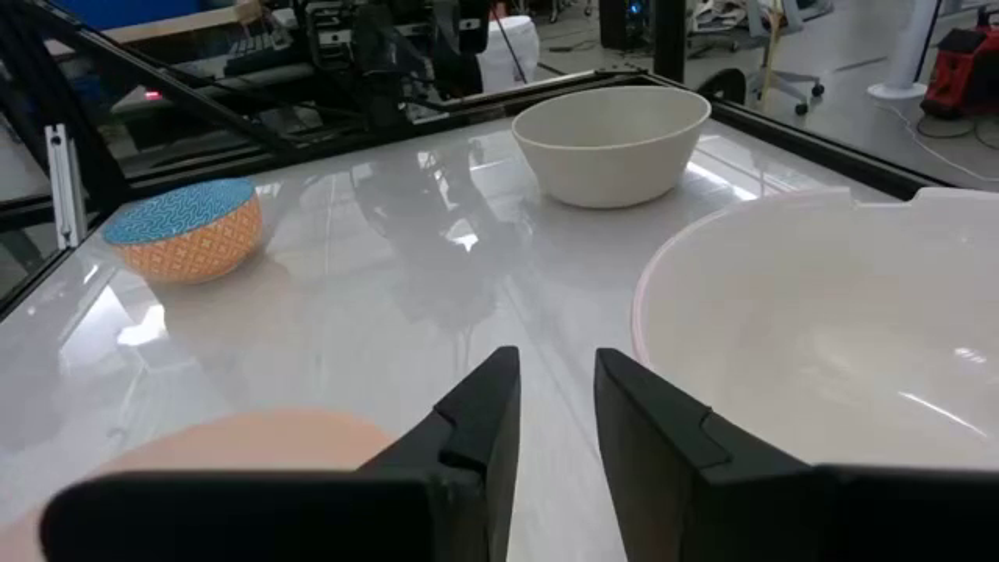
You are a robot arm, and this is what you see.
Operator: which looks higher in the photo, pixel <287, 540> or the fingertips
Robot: The fingertips are higher in the photo.
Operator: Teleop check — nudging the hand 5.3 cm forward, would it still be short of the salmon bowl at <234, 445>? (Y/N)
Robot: Y
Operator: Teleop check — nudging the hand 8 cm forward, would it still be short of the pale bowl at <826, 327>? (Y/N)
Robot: Y
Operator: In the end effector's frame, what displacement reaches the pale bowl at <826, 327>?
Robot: In the end effector's own frame, reaching the pale bowl at <826, 327> takes a move of 14.4 cm right, 4.8 cm down and 12.0 cm forward.
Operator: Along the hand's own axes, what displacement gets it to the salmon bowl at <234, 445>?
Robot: You'd move 14.6 cm left, 11.1 cm down and 11.4 cm forward.
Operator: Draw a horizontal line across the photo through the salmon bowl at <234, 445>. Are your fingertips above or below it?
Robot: In the photo, the fingertips are above the salmon bowl at <234, 445>.
